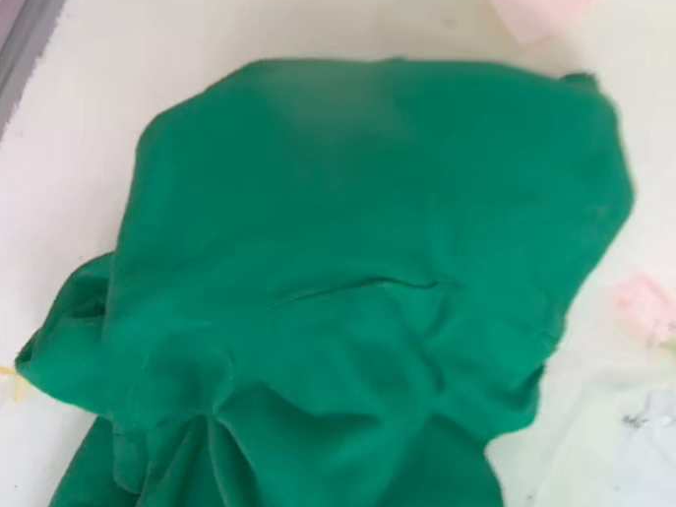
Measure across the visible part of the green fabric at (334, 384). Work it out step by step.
Actual span: about 16.5 cm
Endpoints: (46, 320), (523, 426)
Span in pixels = sqrt((523 - 46)^2 + (426 - 320)^2) = 489 px
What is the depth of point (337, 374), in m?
0.19
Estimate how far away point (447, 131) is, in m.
0.20
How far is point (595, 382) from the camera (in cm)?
26.0
